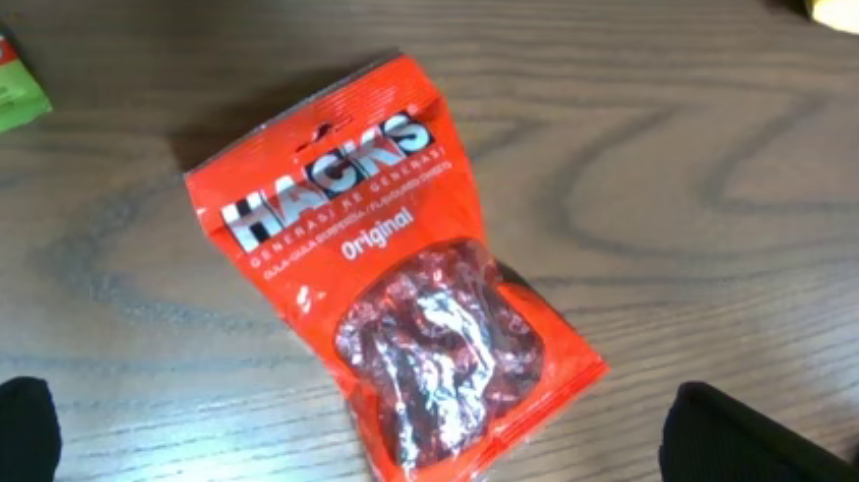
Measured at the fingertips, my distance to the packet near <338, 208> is 15.4 centimeters.
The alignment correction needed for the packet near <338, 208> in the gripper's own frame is 0.6 centimeters to the left and 4.6 centimeters down.
